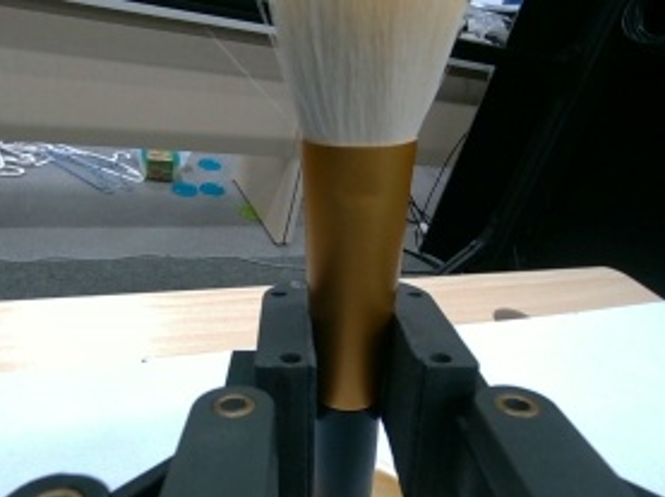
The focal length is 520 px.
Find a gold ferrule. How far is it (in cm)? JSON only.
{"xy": [358, 176], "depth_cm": 7.7}
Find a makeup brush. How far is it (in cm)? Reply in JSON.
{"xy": [361, 51], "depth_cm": 6.7}
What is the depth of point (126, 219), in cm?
183.5
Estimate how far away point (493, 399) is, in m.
0.07
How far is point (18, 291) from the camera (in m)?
1.42
